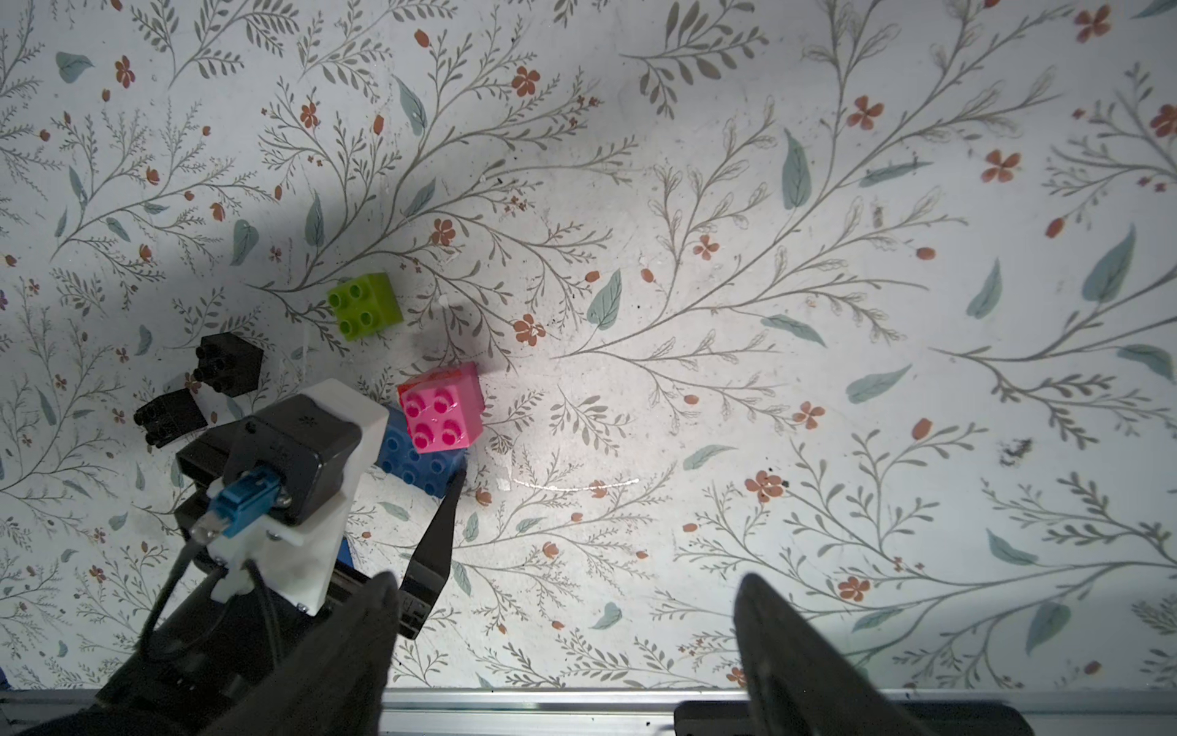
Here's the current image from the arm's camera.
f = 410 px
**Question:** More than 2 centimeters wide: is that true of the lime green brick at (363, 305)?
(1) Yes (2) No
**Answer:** 1

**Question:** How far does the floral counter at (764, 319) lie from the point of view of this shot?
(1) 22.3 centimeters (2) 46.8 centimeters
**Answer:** 1

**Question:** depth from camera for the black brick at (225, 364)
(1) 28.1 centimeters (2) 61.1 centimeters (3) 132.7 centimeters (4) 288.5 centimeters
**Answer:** 1

